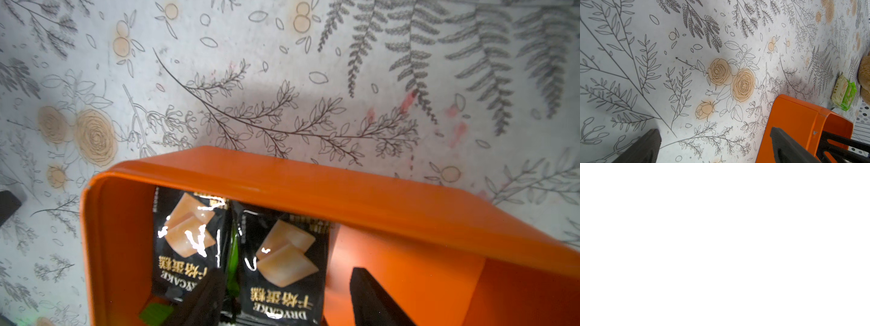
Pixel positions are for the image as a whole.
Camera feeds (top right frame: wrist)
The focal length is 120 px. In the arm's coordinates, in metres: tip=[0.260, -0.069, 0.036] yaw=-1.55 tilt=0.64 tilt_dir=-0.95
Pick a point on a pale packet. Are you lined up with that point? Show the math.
Pale packet: pixel (839, 90)
Going straight down, the gripper lands at: (697, 115)
Offset right in the image ~ 0.402 m
Offset up in the image ~ -0.040 m, after correcting for the viewing angle (in raw pixels, the point is above the landing spot)
Image right, in the arm's axes = (cos(yaw), sin(yaw)) = (cos(-1.55), sin(-1.55)) = (0.021, -1.000)
Image up, in the arm's axes = (-sin(yaw), cos(yaw)) = (1.000, 0.021)
Move = offset right * image right + offset up * image up = 0.402 * (0.021, -1.000) + (-0.040) * (1.000, 0.021) = (-0.032, -0.403) m
Target = tip + move = (0.260, -0.069) + (-0.032, -0.403) = (0.228, -0.472) m
Length of the move = sqrt((-0.032)**2 + (-0.403)**2) = 0.404 m
Lined up (within 0.02 m)? 0.404 >= 0.02, so no
